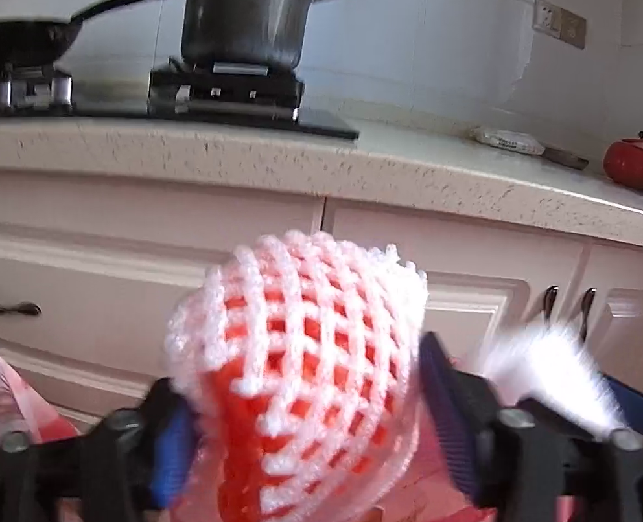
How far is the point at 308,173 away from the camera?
305 mm

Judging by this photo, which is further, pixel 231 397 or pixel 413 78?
pixel 413 78

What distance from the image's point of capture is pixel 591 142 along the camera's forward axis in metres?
0.896

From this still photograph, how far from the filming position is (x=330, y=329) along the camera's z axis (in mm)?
106

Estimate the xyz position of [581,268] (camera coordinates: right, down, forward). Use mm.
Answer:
(299, 12, 390)

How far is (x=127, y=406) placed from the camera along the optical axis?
434mm

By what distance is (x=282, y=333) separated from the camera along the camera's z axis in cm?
10.3

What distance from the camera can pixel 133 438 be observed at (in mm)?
75

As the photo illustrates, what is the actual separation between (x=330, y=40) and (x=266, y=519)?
34.96 inches

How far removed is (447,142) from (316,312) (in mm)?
596

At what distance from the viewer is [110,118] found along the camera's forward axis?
1.094ft

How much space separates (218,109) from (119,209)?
17.6 centimetres

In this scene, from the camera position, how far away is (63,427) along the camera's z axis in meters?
0.372

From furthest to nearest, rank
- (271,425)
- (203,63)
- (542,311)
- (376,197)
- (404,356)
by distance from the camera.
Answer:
(203,63), (542,311), (376,197), (404,356), (271,425)

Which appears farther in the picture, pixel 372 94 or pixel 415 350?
pixel 372 94

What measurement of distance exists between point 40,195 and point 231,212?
0.201 metres

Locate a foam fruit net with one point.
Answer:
[303, 367]

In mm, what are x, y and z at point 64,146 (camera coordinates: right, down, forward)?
(-221, -96, 282)
